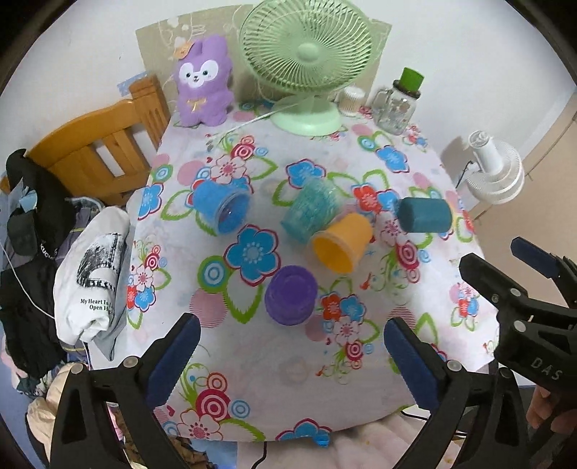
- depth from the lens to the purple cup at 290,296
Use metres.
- Somewhere near 0.230m.
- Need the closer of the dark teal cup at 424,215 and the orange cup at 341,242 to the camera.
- The orange cup is closer.
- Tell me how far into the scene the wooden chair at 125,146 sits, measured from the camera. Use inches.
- About 18.5in.
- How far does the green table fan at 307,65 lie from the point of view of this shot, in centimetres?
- Somewhere near 25.1cm.
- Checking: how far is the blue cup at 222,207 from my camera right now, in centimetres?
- The camera is 27.4cm from the blue cup at 222,207.
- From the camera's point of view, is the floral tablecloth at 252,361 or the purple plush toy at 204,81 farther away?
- Probably the purple plush toy.
